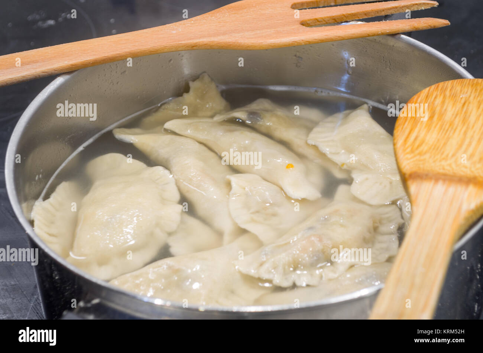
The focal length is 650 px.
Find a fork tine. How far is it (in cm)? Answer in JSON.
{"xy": [370, 29], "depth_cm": 33.6}
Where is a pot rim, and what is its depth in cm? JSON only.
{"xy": [177, 304], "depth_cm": 23.4}
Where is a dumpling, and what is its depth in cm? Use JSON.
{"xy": [327, 245], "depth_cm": 30.1}
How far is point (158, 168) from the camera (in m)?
0.344
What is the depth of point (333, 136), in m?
0.360
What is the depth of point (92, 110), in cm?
36.4
